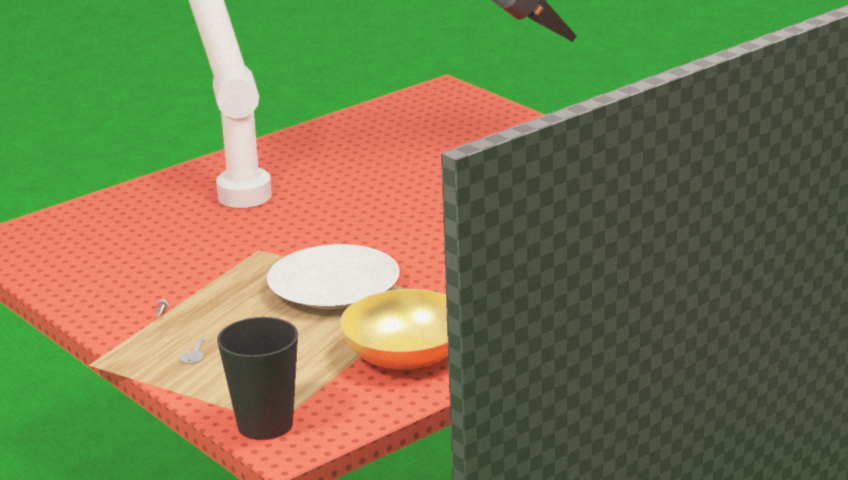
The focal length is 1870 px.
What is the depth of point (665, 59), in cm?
477.8
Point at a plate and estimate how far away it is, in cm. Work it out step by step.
Position in the image: (332, 275)
Endpoints: (267, 277), (397, 277)
Span in the image = 397 - 267 = 130 px
Actual span ≈ 16.4 cm
Distance = focal length × actual span / span in the image = 1870 × 16.4 / 130 = 235.9 cm
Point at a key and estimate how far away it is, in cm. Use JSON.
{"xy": [193, 354], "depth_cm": 222.1}
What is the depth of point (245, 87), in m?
2.513
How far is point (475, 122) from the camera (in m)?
2.834
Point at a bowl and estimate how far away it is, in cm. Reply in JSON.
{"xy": [398, 328], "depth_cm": 224.7}
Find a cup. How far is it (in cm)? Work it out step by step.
Position in the image: (260, 374)
Endpoints: (257, 317), (257, 439)
Span in the image = 439 - 317 = 122 px
Actual span ≈ 13.4 cm
Distance = focal length × actual span / span in the image = 1870 × 13.4 / 122 = 205.4 cm
